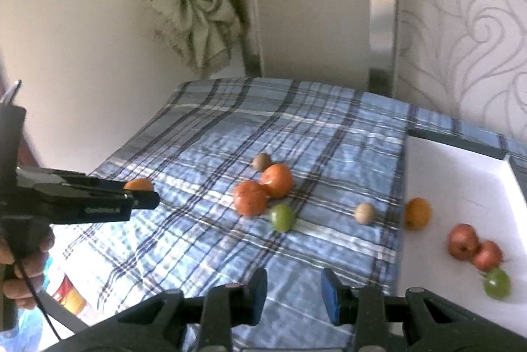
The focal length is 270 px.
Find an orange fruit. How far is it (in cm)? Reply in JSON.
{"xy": [277, 178], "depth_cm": 30.2}
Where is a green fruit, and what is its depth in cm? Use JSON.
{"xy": [281, 213], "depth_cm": 27.6}
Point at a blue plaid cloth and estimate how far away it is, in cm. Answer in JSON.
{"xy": [340, 140], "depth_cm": 40.4}
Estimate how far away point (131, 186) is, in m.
0.247
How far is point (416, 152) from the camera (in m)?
0.352
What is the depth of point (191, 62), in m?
0.573
